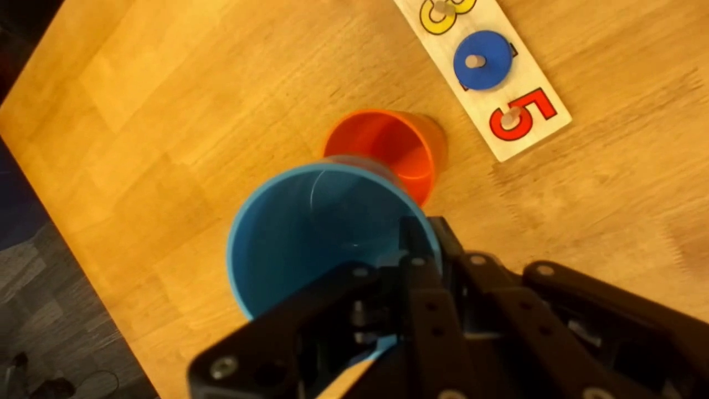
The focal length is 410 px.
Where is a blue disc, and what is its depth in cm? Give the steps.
Pixel: (486, 43)
Edges: (453, 60), (512, 60)
Size in the image = 512 - 453 = 59 px
Physical size ~ 3.7 cm
Depth = focal length * physical size / size in the image = 410 * 3.7 / 59 = 25.7 cm
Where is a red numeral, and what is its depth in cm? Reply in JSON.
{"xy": [535, 97], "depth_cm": 27.3}
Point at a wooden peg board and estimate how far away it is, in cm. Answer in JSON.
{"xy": [441, 28], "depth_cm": 28.5}
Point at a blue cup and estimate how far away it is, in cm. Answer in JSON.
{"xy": [318, 218], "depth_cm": 21.8}
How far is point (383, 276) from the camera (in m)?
0.127
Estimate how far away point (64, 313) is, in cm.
212.3
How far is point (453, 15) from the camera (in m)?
0.279
